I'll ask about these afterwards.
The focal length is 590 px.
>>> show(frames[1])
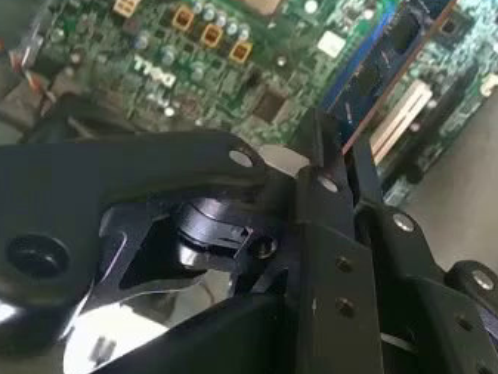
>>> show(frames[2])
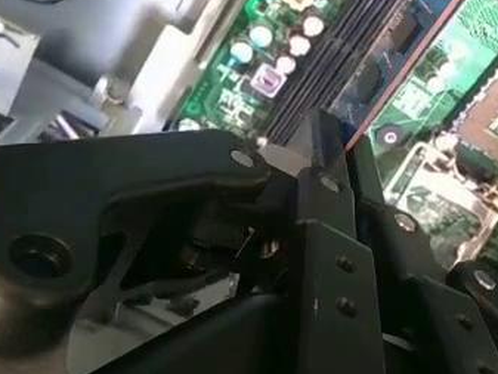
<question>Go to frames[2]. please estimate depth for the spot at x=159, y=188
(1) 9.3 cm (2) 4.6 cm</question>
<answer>(1) 9.3 cm</answer>
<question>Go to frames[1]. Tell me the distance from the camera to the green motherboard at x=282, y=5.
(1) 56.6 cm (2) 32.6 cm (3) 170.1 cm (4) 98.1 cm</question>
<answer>(2) 32.6 cm</answer>
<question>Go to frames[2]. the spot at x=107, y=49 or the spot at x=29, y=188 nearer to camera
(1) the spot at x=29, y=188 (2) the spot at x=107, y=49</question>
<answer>(1) the spot at x=29, y=188</answer>
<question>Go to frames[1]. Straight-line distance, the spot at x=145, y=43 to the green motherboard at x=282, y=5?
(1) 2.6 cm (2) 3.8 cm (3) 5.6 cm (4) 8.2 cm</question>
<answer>(4) 8.2 cm</answer>
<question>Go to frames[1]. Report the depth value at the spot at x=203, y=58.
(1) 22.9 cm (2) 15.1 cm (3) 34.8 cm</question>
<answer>(3) 34.8 cm</answer>
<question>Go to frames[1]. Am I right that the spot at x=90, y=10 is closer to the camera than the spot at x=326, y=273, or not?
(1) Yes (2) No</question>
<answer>(2) No</answer>
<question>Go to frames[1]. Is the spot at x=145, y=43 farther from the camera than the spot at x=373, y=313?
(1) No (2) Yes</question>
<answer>(2) Yes</answer>
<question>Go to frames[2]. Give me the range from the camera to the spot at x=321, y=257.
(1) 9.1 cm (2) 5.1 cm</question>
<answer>(1) 9.1 cm</answer>
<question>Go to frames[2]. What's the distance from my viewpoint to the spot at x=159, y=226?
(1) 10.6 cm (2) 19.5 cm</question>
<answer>(1) 10.6 cm</answer>
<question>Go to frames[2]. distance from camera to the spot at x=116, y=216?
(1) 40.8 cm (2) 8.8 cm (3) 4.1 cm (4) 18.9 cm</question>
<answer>(2) 8.8 cm</answer>
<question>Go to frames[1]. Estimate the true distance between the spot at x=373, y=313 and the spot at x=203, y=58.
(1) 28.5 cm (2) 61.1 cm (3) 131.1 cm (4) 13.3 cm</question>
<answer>(1) 28.5 cm</answer>
